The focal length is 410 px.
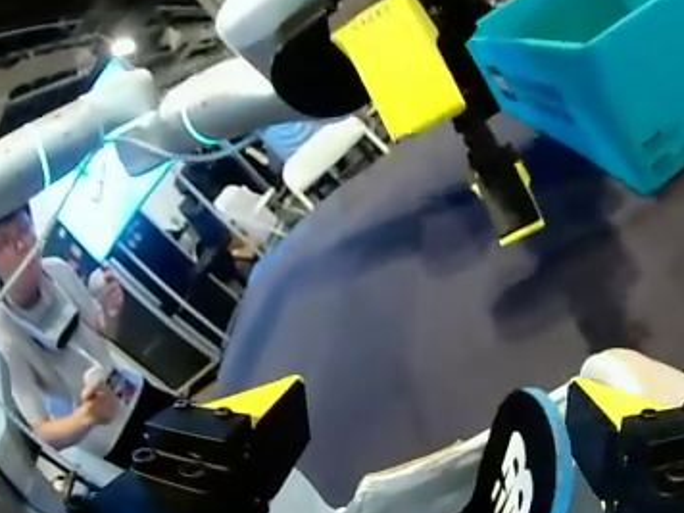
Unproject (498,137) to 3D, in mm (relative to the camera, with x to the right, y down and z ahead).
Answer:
(213, -167, 513)

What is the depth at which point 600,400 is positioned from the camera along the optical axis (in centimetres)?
8.2

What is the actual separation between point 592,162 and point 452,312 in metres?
0.20

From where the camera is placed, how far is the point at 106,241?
2.17 metres

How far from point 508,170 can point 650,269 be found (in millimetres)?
141

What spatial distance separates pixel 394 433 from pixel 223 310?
3082mm

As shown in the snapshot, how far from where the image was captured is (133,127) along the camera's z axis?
0.54 m

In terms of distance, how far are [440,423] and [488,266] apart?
15.3 cm

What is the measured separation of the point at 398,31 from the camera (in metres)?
0.10

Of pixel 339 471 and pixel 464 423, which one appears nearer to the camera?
pixel 464 423

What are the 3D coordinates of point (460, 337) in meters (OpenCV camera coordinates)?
(0.096, 0.068, 0.321)

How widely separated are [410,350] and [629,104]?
27.4 cm

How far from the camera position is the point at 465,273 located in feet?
1.22

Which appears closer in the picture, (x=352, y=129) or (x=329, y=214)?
(x=329, y=214)

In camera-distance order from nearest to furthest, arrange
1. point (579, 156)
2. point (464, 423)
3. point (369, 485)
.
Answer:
point (369, 485) < point (464, 423) < point (579, 156)

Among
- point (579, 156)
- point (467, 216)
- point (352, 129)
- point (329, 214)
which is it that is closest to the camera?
point (579, 156)

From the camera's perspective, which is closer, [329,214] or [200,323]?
[329,214]

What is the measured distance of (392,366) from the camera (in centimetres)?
36.0

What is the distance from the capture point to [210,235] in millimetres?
3113

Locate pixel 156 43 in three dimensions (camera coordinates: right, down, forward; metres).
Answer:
(-3.440, -3.514, 5.811)

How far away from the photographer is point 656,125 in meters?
0.22

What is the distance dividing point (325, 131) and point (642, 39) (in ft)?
5.51

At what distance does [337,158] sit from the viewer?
182.1 cm
